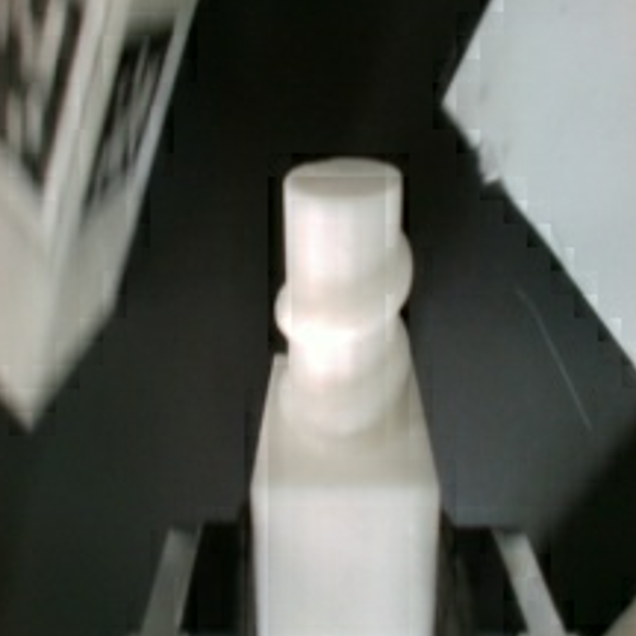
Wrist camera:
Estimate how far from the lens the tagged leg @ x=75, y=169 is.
7.4 cm.
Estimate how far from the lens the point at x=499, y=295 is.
10.1 cm.
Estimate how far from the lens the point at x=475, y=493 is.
11.2 cm.
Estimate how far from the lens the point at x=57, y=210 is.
7.6 cm.
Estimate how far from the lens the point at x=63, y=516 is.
13.0 cm.
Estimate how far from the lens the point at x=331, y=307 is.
7.2 cm.
